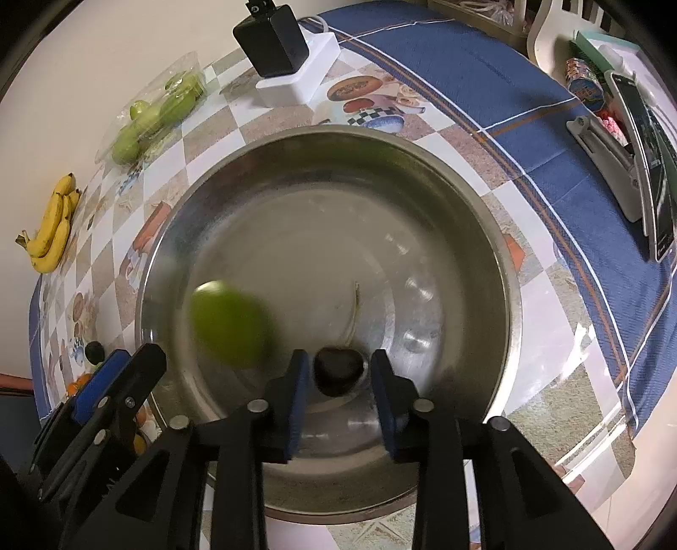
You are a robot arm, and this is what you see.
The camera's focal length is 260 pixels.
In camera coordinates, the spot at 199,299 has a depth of 0.118 metres.
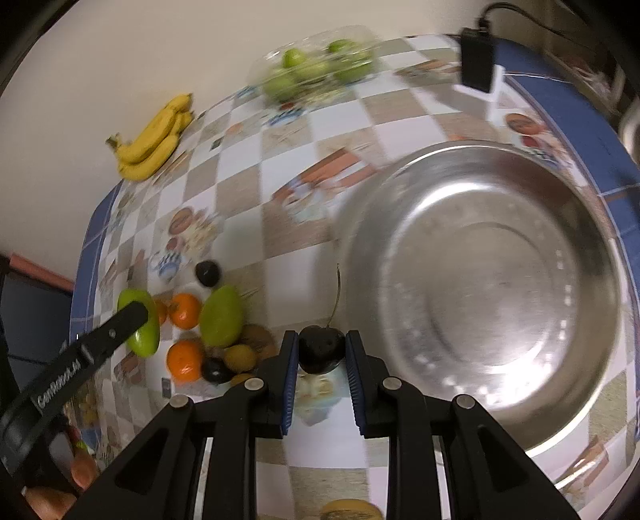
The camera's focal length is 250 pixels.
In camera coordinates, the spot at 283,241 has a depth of 0.214 metres.
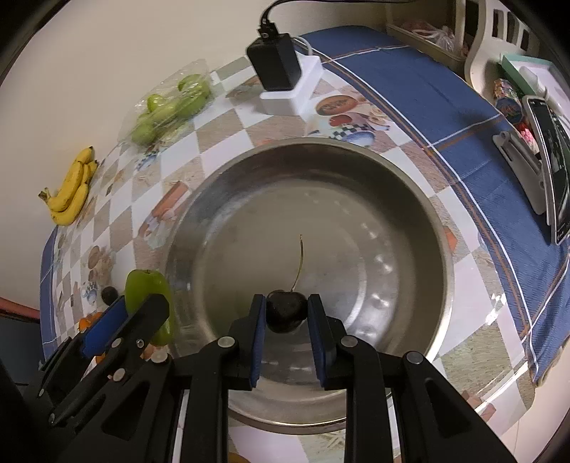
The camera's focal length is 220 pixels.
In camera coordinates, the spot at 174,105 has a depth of 0.247 metres.
